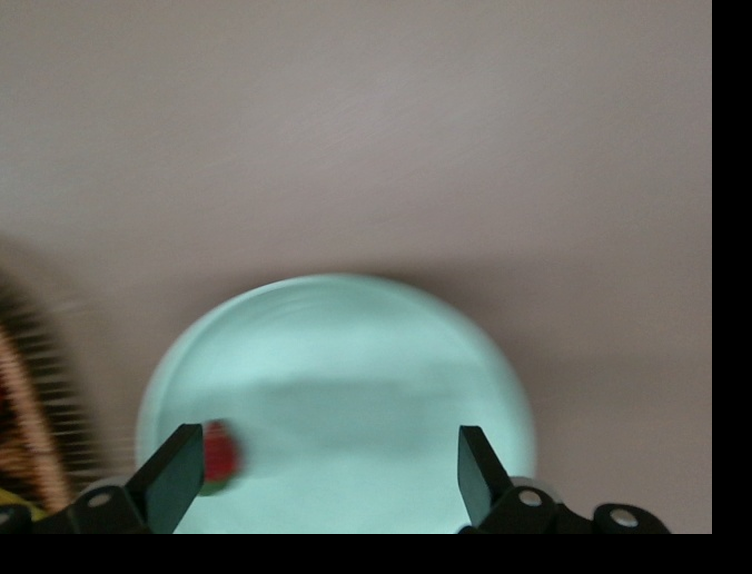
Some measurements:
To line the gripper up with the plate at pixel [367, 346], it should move 15mm right and 15mm up.
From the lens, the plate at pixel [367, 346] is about 235mm away.
